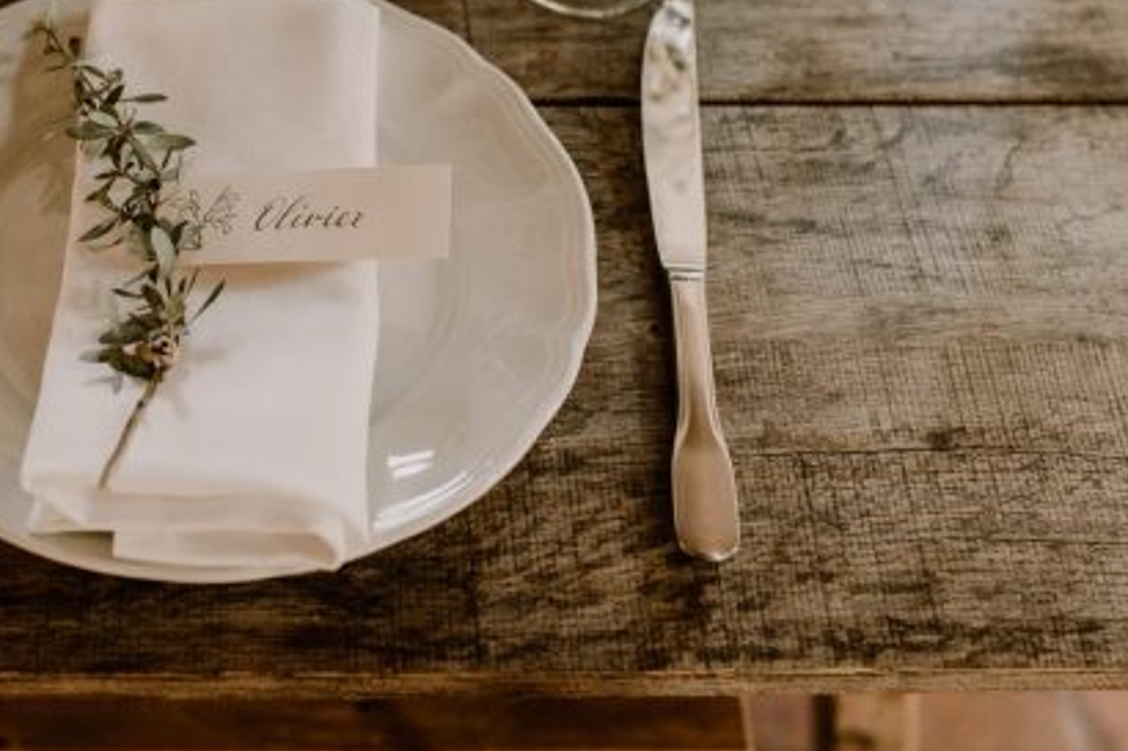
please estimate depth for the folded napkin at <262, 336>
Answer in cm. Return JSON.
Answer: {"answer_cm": 88.1}
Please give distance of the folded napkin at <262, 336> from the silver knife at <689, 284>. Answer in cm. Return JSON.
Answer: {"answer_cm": 15.5}
